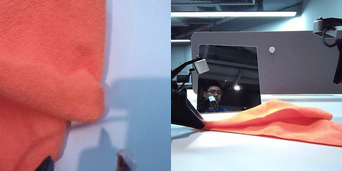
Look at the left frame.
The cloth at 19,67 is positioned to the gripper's left.
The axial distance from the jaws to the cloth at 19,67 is 7.0 cm.
